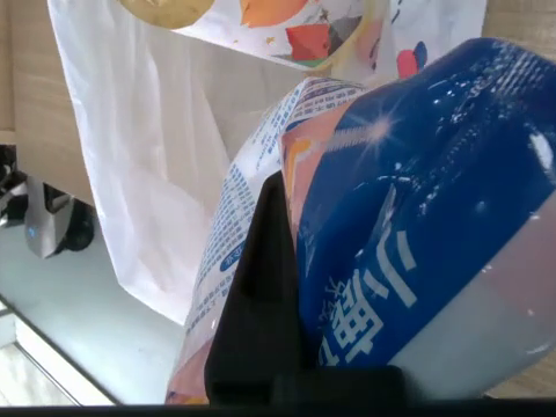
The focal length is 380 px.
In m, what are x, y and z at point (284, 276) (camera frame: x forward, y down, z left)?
(0.081, 0.015, -0.001)

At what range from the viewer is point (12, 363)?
2390mm

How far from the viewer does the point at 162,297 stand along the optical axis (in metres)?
0.23

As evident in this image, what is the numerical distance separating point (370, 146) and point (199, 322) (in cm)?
8.0

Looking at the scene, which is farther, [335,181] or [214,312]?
[214,312]

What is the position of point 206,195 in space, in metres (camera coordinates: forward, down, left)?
(0.269, -0.010, 0.050)

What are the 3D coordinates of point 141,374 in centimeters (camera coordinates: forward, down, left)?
(170.4, 75.3, 61.5)

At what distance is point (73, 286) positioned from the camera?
1957 millimetres

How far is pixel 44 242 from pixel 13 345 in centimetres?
133.1

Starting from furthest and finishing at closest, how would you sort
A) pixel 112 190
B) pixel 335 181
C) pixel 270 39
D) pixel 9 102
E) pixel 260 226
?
pixel 9 102, pixel 112 190, pixel 270 39, pixel 260 226, pixel 335 181

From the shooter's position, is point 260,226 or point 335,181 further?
point 260,226

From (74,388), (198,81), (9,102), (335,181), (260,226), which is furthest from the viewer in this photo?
(74,388)

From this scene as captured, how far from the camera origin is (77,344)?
78.67 inches

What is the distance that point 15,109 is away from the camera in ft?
1.70

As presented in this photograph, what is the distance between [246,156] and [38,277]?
2493mm

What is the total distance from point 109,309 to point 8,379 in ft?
4.27

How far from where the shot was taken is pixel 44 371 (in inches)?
86.99

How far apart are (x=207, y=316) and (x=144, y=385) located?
1.86 meters

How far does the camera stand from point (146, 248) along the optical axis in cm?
23.8

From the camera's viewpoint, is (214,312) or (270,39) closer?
(214,312)

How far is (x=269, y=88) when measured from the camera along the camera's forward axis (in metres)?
0.28

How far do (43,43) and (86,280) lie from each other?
167.1cm

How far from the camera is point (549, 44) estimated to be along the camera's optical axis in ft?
0.62
